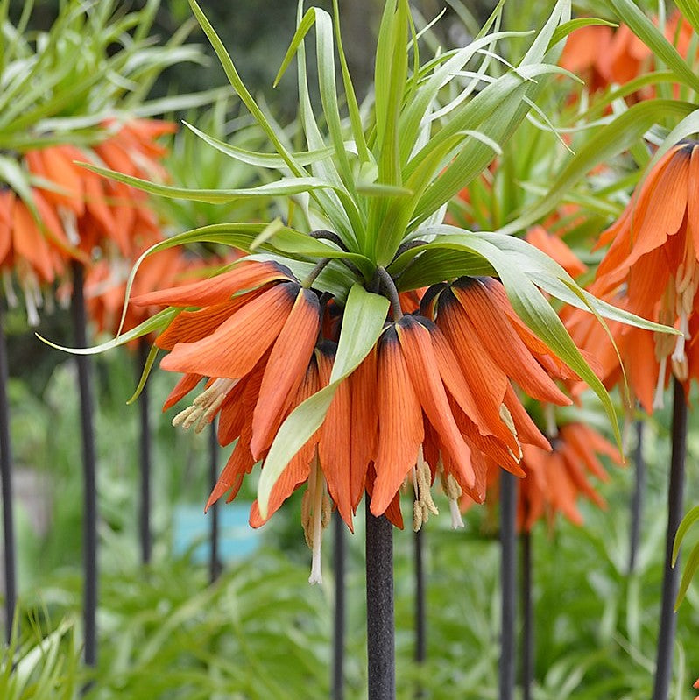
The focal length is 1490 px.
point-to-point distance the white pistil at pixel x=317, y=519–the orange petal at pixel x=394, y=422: 0.042 m
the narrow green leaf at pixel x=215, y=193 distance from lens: 0.425 m
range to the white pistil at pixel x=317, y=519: 0.443 m
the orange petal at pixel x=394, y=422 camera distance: 0.423 m
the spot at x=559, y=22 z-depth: 0.447 m
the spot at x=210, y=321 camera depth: 0.448 m
